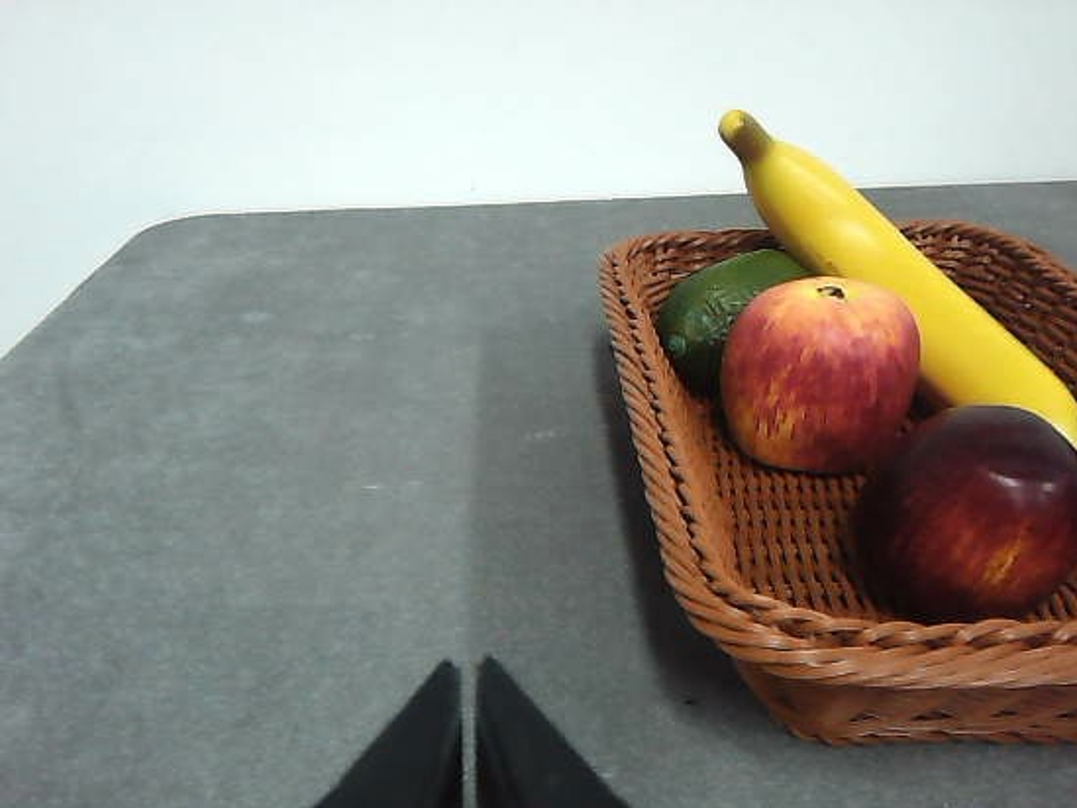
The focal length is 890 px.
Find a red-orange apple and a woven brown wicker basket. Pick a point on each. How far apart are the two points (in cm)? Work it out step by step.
Red-orange apple: at (822, 352), depth ≈ 31.1 cm
Woven brown wicker basket: at (750, 534), depth ≈ 31.7 cm
Gap across the image ≈ 6.8 cm
Depth gap = 31.7 - 31.1 = 0.6 cm
Total distance = √(gap across the image² + depth gap²) = √(6.8² + 0.6²) = 6.8 cm
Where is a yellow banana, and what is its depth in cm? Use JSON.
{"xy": [811, 206], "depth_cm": 38.5}
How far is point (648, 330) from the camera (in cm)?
36.7
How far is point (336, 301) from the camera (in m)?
0.550
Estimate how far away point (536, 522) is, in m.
0.347
